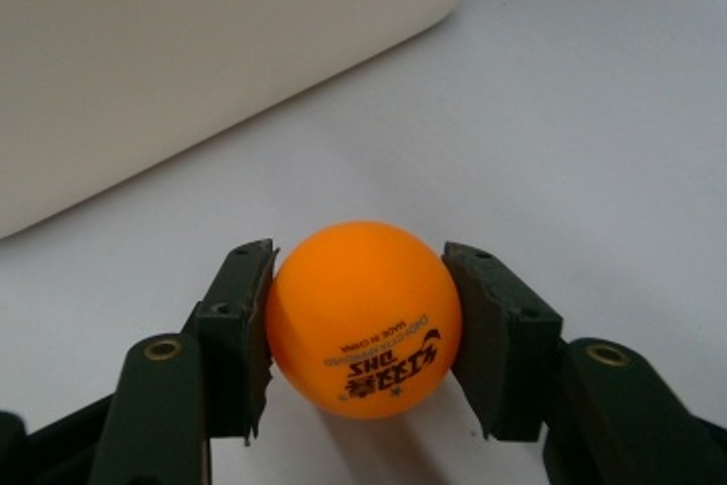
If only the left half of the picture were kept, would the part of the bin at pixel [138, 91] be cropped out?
no

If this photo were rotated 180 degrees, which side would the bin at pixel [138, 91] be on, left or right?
right

